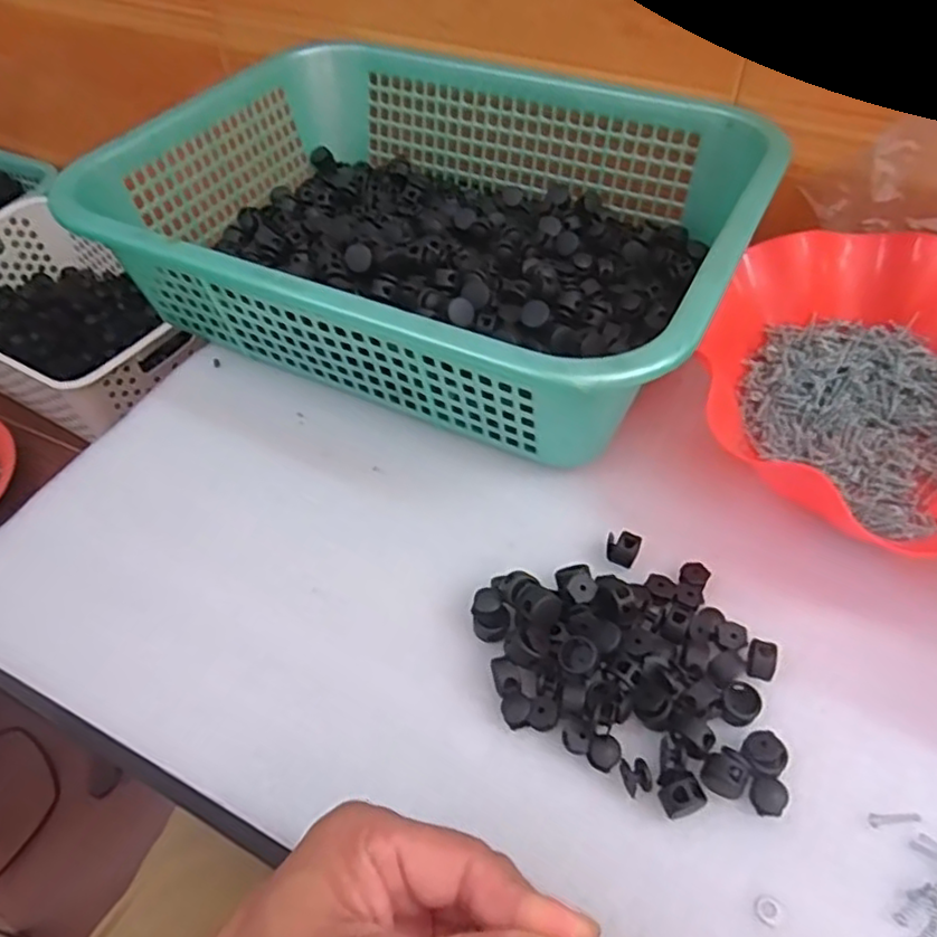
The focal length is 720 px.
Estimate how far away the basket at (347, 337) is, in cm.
46.6
